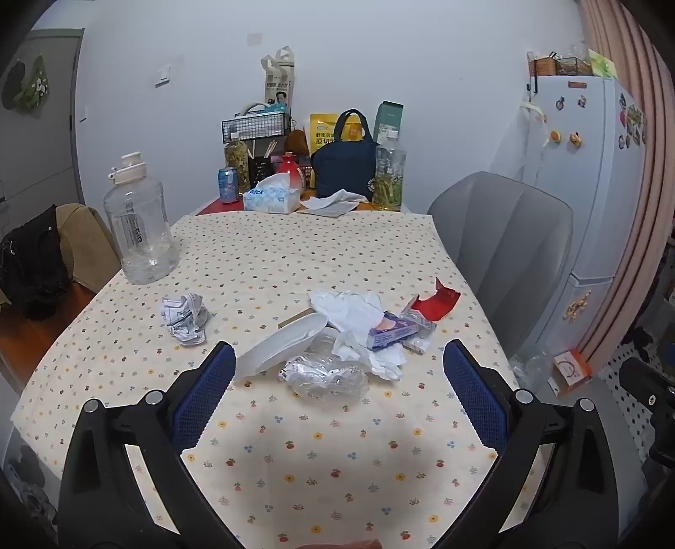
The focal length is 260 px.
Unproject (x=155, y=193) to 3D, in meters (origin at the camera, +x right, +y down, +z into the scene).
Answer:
(-0.307, -0.130, 0.347)

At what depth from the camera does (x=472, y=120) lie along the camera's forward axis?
0.924 meters

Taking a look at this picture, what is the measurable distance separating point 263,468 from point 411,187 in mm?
1161

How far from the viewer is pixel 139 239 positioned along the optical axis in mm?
348

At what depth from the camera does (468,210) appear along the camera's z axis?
2.335ft

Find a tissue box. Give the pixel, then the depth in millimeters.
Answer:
[272, 196], 641 millimeters

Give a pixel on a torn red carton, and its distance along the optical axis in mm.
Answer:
(437, 302), 353 mm

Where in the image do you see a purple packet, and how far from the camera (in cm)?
(390, 333), 25.7 cm

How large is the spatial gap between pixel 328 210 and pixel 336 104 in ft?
1.883

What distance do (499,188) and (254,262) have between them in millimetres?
705

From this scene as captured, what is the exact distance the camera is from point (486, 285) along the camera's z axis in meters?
0.673

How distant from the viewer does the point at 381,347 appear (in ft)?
0.842

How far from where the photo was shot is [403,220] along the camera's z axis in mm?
646

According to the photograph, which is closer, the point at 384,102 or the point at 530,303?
the point at 530,303

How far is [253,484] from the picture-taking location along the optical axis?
0.147 meters

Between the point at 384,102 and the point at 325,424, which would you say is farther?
the point at 384,102

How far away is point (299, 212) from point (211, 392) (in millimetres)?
621

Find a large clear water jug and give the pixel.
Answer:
(141, 224)

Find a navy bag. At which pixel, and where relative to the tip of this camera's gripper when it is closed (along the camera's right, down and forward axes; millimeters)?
(344, 169), offset (22, -339, 611)

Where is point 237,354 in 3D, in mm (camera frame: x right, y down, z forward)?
(-113, 96, 268)

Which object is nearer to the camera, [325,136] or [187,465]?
[187,465]

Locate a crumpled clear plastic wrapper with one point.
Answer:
(323, 376)

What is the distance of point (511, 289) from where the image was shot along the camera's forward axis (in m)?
0.571
